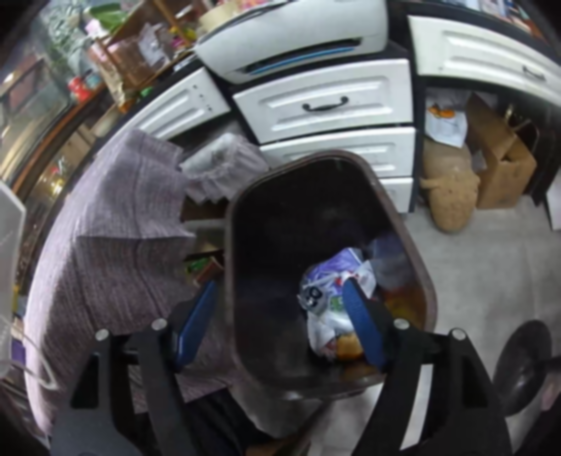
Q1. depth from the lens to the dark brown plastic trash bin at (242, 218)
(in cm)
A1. 32.2 centimeters from the camera.

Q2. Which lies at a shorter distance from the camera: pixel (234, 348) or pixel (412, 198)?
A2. That would be pixel (234, 348).

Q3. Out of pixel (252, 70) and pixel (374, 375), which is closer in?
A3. Pixel (374, 375) is closest.

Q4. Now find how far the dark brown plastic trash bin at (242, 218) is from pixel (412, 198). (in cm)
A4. It's about 60.2 centimeters.

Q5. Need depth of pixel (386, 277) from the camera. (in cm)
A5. It's about 30.5 centimeters away.

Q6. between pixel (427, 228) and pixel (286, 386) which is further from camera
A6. Probably pixel (427, 228).

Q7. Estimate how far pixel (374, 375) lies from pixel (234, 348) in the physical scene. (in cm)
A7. I get 13.8 centimeters.

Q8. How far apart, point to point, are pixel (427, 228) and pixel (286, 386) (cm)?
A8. Somewhere around 77.0 centimeters.

